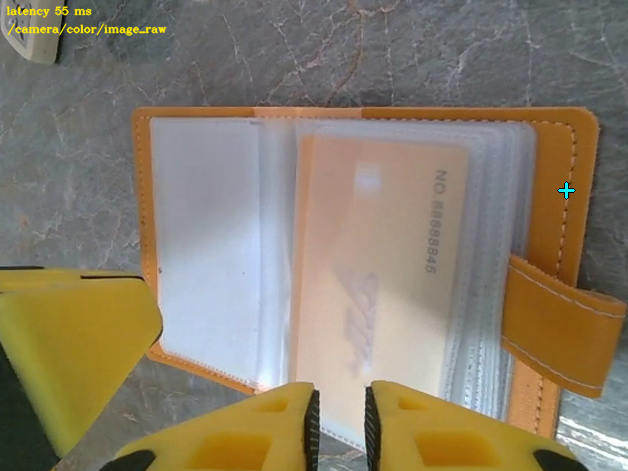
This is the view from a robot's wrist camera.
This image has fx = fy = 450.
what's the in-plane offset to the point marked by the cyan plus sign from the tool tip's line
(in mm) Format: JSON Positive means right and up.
{"right_mm": 49, "up_mm": 38}

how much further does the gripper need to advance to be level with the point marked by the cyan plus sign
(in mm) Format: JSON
{"result_mm": 24}

